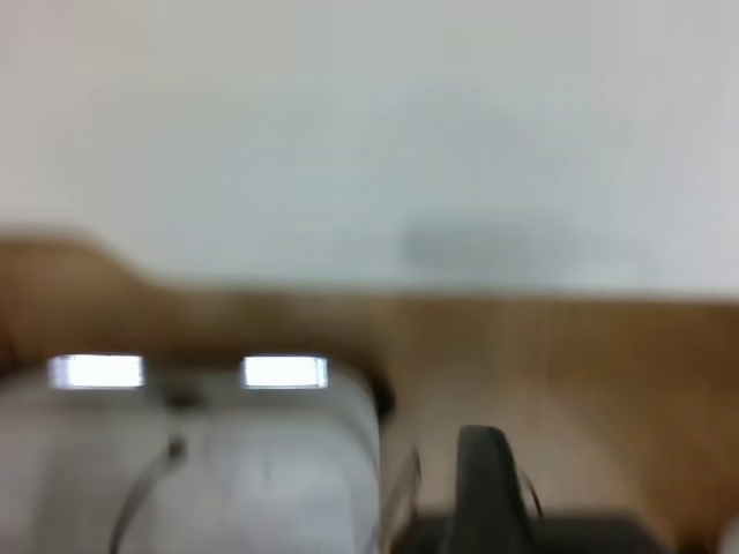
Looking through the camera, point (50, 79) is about 40.8 centimetres away.
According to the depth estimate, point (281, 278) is 41.9 centimetres from the camera.
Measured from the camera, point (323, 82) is 40.7 centimetres away.
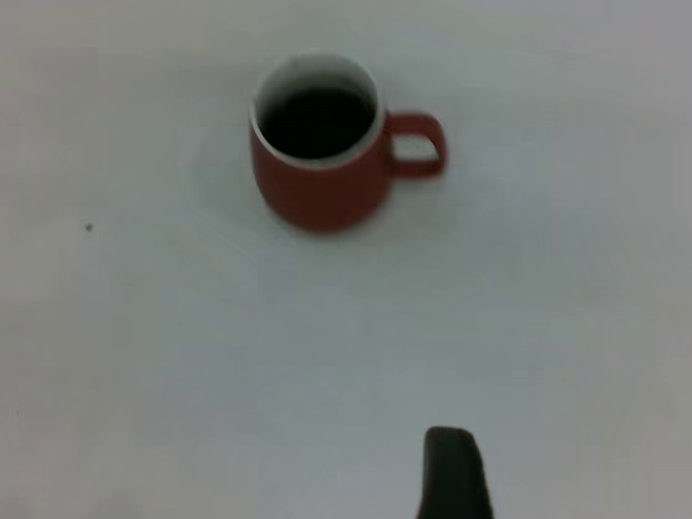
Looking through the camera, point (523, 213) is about 52.4 centimetres away.
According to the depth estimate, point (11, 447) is 45.8 centimetres from the camera.
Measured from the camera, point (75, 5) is 59.9 centimetres away.
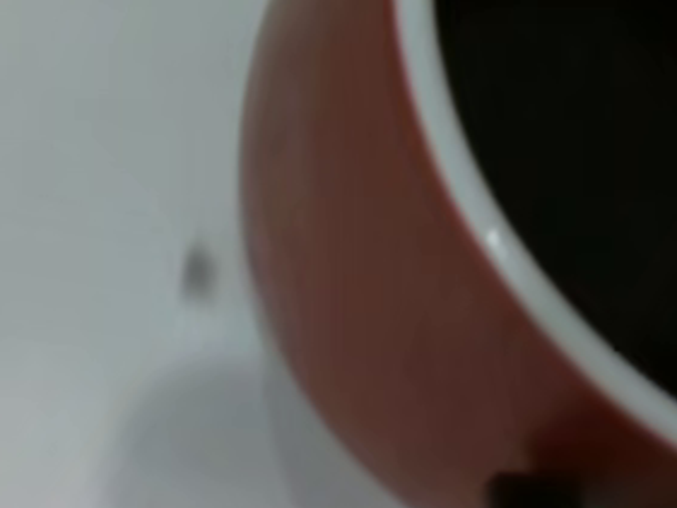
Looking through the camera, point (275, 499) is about 20.1 centimetres away.
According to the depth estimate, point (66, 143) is 20.3 centimetres from the camera.
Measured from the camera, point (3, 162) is 20.1 centimetres away.
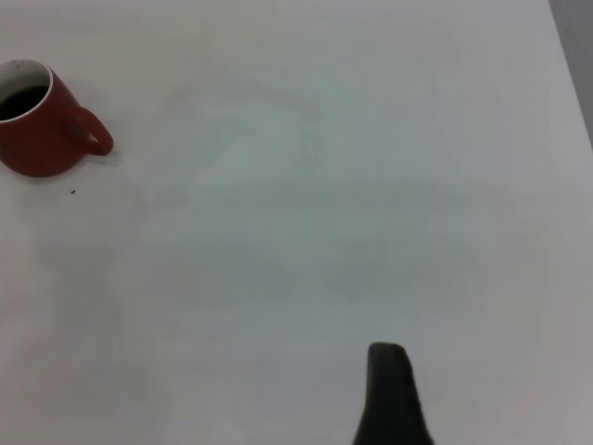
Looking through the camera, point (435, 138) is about 59.7 centimetres away.
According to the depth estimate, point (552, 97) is 62.1 centimetres from the camera.
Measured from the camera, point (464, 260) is 52.6 centimetres away.
